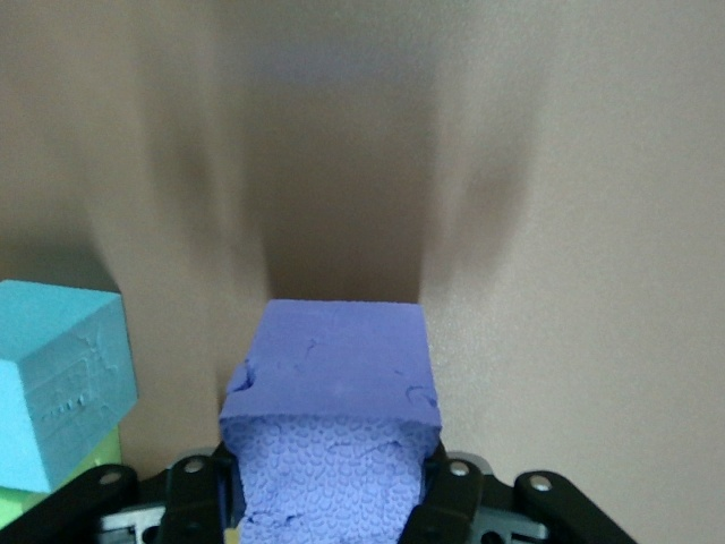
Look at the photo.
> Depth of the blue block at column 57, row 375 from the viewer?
16.8 centimetres.
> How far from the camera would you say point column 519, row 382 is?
Its depth is about 19.5 centimetres.
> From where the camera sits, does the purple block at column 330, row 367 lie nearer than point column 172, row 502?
No.
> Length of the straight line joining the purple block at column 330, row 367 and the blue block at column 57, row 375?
Best guess: 11.4 centimetres.
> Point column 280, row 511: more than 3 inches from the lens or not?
Yes.
